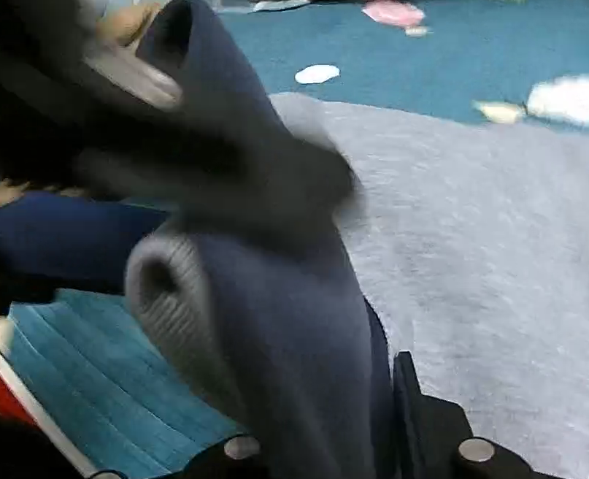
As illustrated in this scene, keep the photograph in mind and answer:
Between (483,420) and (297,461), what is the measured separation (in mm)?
120

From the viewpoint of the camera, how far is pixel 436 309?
0.20m

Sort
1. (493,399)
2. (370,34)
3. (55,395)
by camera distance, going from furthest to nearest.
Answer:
(370,34) > (55,395) > (493,399)

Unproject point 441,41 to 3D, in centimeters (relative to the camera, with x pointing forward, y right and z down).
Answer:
(39.8, 14.0, -19.9)

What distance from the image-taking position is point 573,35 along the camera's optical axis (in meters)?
0.35

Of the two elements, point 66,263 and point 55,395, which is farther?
point 55,395

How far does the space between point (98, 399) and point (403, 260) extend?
0.18 metres

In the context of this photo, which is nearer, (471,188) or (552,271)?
(552,271)

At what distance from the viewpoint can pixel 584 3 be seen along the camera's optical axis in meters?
0.41

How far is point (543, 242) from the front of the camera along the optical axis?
0.21 m

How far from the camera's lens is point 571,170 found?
0.775ft

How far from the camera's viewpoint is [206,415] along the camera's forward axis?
0.20 m

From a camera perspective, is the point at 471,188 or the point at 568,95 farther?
the point at 568,95

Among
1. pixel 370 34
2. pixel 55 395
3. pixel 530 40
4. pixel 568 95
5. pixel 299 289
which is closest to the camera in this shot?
pixel 299 289

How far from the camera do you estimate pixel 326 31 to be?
1.607ft

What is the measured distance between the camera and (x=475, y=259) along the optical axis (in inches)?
8.37

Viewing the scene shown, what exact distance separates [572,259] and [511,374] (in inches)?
2.96

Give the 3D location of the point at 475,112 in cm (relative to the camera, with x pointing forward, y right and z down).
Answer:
(30.2, 13.1, -9.5)

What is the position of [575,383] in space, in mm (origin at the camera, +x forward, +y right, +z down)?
(154, 116, 61)

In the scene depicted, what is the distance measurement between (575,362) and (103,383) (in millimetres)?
239

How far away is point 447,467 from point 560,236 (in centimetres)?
18.0

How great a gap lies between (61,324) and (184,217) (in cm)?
24.5

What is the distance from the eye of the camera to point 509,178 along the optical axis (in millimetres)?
239
